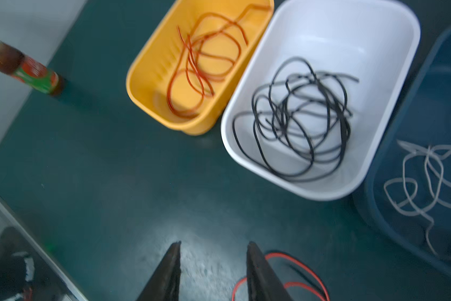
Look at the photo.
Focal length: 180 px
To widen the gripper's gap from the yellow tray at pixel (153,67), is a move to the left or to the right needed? right
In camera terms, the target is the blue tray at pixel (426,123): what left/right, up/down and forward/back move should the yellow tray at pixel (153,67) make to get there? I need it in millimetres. 378 mm to the right, 108 mm down, 98 mm back
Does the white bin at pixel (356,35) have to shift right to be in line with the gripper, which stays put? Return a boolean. false
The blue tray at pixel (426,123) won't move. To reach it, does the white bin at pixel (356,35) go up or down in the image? down
